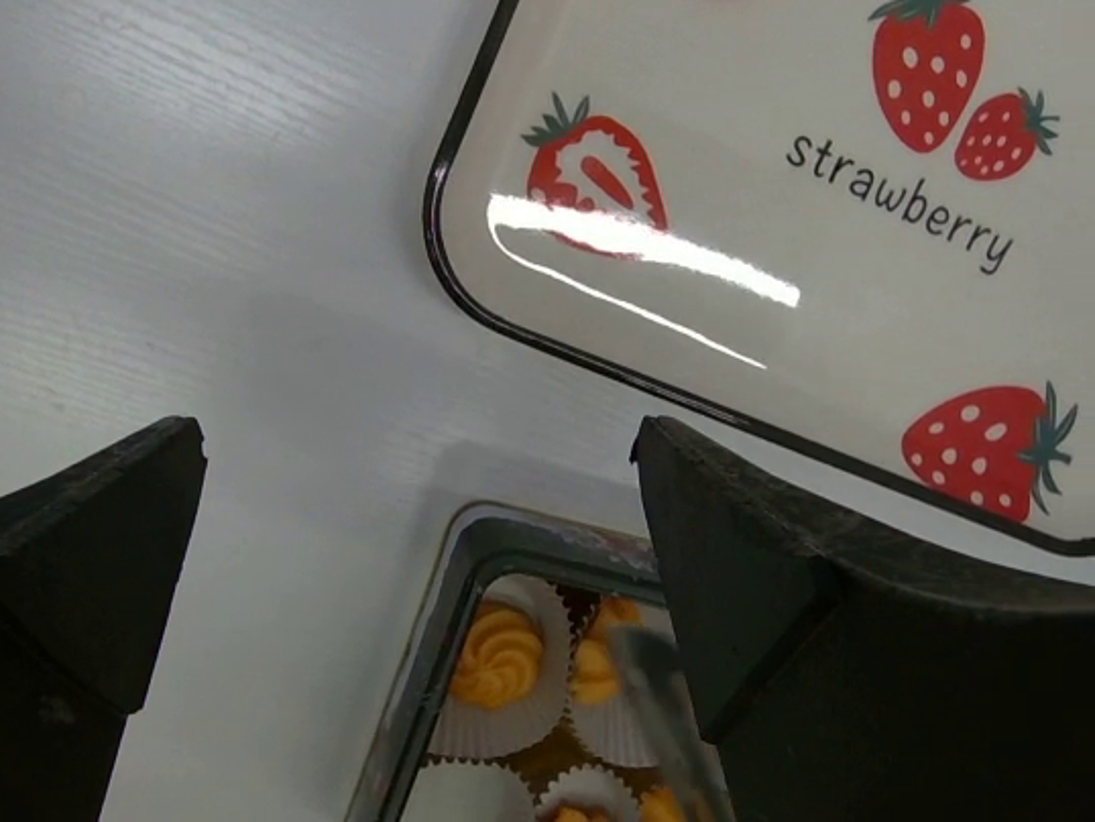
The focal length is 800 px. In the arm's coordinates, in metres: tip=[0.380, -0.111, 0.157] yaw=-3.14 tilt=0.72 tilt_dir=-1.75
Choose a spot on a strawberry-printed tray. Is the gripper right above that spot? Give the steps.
Strawberry-printed tray: at (794, 202)
Going straight down, the gripper lands at: (370, 319)
Offset right in the image ≈ 0.159 m
Offset up in the image ≈ 0.042 m
Image right, in the arm's axes = (cos(yaw), sin(yaw)) = (cos(-3.14), sin(-3.14)) = (-1.000, -0.002)
Image up, in the arm's axes = (-sin(yaw), cos(yaw)) = (0.002, -1.000)
Move = offset right × image right + offset up × image up = 0.159 × (-1.000, -0.002) + 0.042 × (0.002, -1.000) = (-0.159, -0.042) m
New position = tip + move = (0.380, -0.111) + (-0.159, -0.042) = (0.221, -0.153) m
Length of the move = √((-0.159)² + (-0.042)²) = 0.164 m
Lined up (within 0.02 m)? 0.164 ≥ 0.02, so no
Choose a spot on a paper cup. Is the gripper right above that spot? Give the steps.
Paper cup: at (581, 790)
Going straight down, the gripper lands at: (370, 319)
Offset right in the image ≈ 0.078 m
Offset up in the image ≈ -0.190 m
Image right, in the arm's axes = (cos(yaw), sin(yaw)) = (cos(-3.14), sin(-3.14)) = (-1.000, -0.002)
Image up, in the arm's axes = (-sin(yaw), cos(yaw)) = (0.002, -1.000)
Move = offset right × image right + offset up × image up = 0.078 × (-1.000, -0.002) + (-0.190) × (0.002, -1.000) = (-0.078, 0.190) m
New position = tip + move = (0.380, -0.111) + (-0.078, 0.190) = (0.302, 0.079) m
Length of the move = √((-0.078)² + 0.190²) = 0.205 m
Lined up (within 0.02 m)? 0.205 ≥ 0.02, so no
